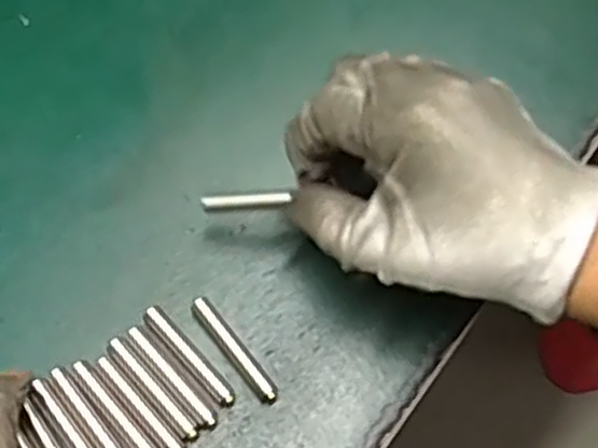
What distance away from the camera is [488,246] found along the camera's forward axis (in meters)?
0.271

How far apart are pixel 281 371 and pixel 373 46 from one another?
0.159m

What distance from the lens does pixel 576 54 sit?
1.280 feet

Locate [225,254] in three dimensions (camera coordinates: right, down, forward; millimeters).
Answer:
(-30, 13, 341)

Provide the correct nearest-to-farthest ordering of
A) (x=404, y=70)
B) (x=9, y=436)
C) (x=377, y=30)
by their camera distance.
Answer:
(x=9, y=436) < (x=404, y=70) < (x=377, y=30)

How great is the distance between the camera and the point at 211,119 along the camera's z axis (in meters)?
0.367

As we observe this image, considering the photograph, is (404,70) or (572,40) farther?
(572,40)

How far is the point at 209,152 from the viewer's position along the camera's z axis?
36.0 centimetres

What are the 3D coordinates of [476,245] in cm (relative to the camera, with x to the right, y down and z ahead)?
(5.8, 0.7, 27.1)

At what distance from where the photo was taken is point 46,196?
35.2cm

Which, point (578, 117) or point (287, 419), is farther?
point (578, 117)

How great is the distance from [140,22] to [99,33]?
0.065 feet

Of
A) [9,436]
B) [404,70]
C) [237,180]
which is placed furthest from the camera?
[237,180]

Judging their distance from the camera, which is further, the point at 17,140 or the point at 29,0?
the point at 29,0

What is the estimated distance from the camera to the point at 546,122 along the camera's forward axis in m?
0.377

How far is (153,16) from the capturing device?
39.0cm

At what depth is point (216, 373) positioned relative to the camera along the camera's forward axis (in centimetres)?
31.7

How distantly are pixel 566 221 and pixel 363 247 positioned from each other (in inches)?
2.66

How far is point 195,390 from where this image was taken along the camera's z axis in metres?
0.313

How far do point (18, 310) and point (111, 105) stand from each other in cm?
10.1

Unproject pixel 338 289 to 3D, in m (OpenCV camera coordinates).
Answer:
(0.016, 0.027, 0.340)

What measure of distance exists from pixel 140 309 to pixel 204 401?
1.77 inches

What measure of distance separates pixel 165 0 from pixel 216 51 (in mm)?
39
